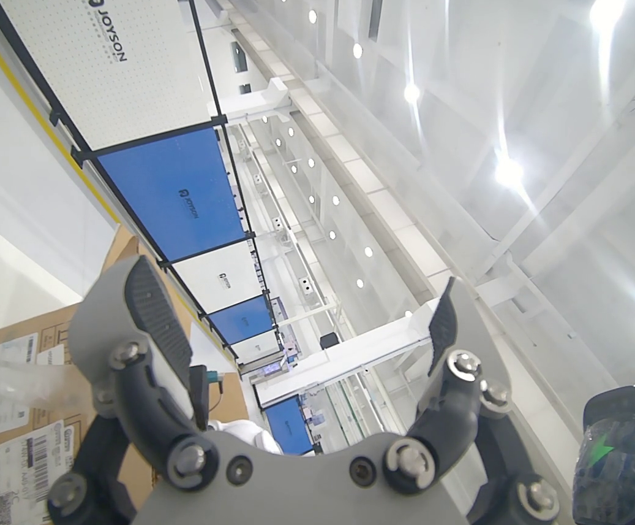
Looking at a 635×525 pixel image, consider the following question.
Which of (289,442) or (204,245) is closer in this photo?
(204,245)

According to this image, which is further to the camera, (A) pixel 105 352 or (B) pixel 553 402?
(B) pixel 553 402

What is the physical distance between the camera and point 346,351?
19.546 feet

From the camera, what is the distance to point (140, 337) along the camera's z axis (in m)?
0.076

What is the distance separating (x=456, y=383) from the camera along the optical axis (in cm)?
7.7

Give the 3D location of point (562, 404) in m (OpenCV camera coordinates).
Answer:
(3.606, 2.092, 4.240)

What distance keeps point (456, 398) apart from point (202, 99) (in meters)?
2.584

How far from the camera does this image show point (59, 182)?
5.839 feet

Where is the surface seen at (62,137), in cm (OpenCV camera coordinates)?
(-186.6, -92.1, 196.4)

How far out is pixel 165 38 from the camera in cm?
177.8

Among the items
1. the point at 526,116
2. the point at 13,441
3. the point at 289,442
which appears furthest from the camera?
the point at 289,442

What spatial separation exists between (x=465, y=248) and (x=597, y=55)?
301.3 centimetres

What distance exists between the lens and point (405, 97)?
5295 millimetres

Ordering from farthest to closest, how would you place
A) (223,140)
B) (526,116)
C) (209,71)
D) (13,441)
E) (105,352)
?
(526,116) → (223,140) → (209,71) → (13,441) → (105,352)

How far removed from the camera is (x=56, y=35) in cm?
154.6

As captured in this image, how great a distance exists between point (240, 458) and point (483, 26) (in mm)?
5420

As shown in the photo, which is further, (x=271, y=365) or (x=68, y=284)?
(x=271, y=365)

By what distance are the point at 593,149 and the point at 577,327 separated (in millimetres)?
2327

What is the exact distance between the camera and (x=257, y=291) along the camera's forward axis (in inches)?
172.50

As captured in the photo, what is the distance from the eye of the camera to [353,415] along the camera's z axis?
21.795ft

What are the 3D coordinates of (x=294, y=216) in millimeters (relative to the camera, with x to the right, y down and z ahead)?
(-619, -1259, 7964)

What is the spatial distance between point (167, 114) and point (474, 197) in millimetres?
4562

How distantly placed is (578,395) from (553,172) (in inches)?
127.42
